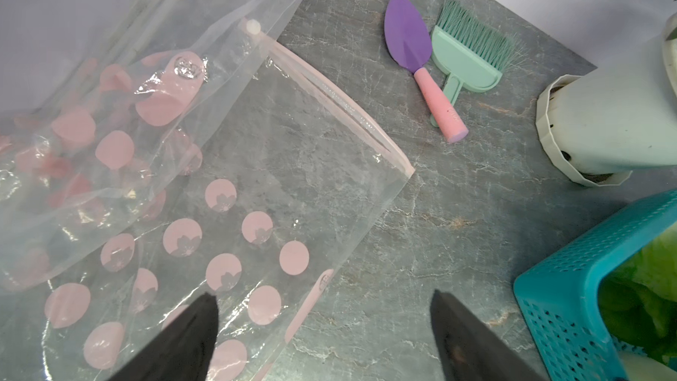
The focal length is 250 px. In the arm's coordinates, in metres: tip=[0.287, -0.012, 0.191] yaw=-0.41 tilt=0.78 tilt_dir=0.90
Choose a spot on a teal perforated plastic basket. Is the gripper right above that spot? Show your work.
Teal perforated plastic basket: pixel (555, 290)
Going straight down, the gripper lands at: (277, 266)
Error right in the image: about 0.272 m
Error up in the image: about -0.022 m
Image right, in the arm's axes = (cos(yaw), sin(yaw)) = (cos(-0.41), sin(-0.41)) = (0.917, -0.399)
Image up, in the arm's axes = (-sin(yaw), cos(yaw)) = (0.399, 0.917)
Move = error right * image right + error up * image up = 0.272 * (0.917, -0.399) + (-0.022) * (0.399, 0.917) = (0.241, -0.129) m
New position = tip + move = (0.287, -0.012) + (0.241, -0.129) = (0.528, -0.141) m
Distance to move = sqrt(0.241^2 + (-0.129)^2) = 0.273 m
Lined up (within 0.02 m)? 0.273 >= 0.02, so no
